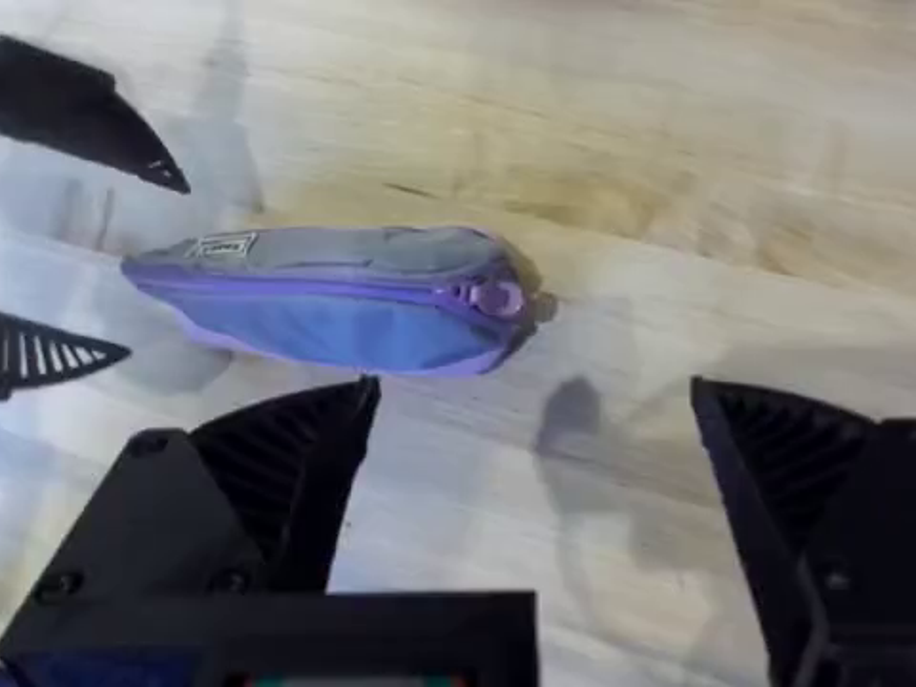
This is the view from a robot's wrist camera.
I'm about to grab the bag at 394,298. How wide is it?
roughly 2.9 in
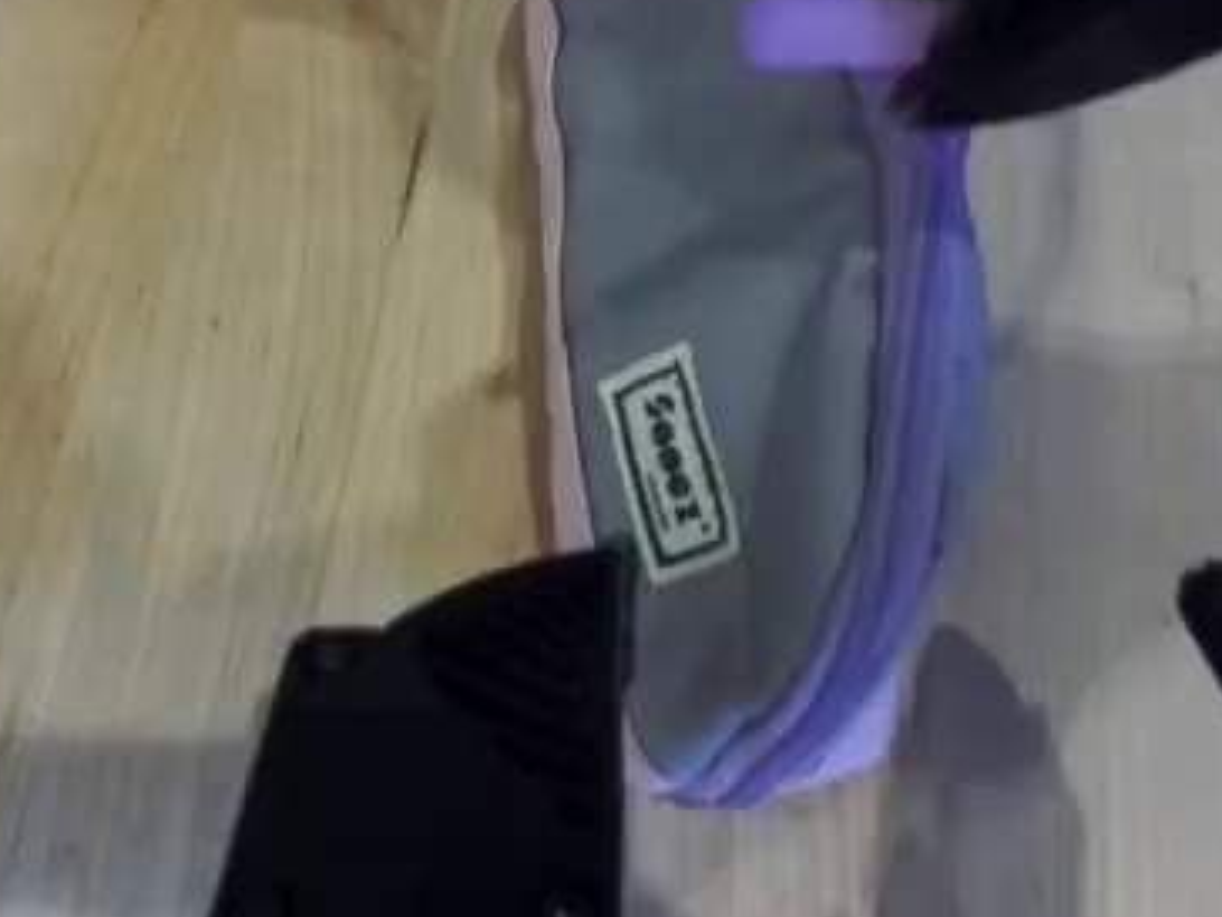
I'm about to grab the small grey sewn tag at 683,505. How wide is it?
roughly 0.7 in
